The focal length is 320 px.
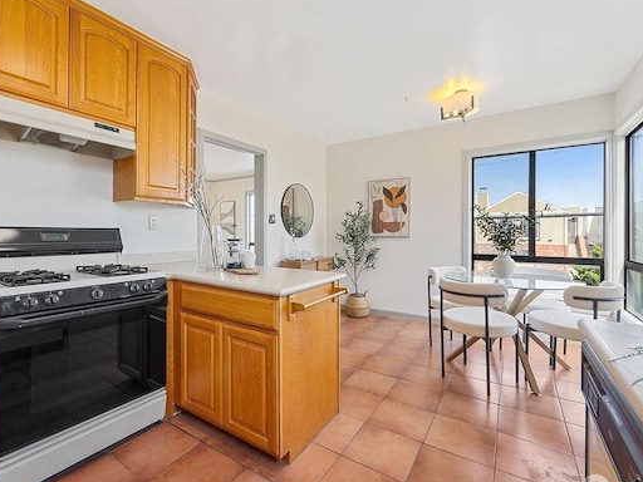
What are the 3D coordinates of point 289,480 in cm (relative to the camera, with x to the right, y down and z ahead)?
(-16, 114, 153)

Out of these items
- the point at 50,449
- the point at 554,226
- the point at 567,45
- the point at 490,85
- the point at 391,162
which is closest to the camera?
the point at 50,449

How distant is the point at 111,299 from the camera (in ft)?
5.38

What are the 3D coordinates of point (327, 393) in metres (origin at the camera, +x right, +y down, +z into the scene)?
(0.03, 0.93, 1.97)

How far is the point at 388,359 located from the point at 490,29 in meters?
2.67

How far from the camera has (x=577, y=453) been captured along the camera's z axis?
1773 millimetres

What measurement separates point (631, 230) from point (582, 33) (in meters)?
1.97

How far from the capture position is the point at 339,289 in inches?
77.8

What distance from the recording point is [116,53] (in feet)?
6.46

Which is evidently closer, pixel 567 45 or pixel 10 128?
pixel 10 128

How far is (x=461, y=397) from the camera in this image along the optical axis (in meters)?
2.35

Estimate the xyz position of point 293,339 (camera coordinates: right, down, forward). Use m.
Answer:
(-0.15, 0.50, 1.64)

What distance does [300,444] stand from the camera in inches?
67.9

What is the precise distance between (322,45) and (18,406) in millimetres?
2725

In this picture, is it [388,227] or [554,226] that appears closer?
[554,226]

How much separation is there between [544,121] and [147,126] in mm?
3920

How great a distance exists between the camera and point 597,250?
3.54 metres

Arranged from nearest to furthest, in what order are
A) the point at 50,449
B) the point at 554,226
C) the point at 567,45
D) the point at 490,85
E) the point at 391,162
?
the point at 50,449 < the point at 567,45 < the point at 490,85 < the point at 554,226 < the point at 391,162

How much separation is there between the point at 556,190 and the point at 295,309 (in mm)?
3578

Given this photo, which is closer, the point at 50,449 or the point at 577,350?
the point at 50,449

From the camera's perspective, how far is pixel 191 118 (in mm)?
2489

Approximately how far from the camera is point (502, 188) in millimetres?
4016

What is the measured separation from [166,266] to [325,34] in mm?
2025
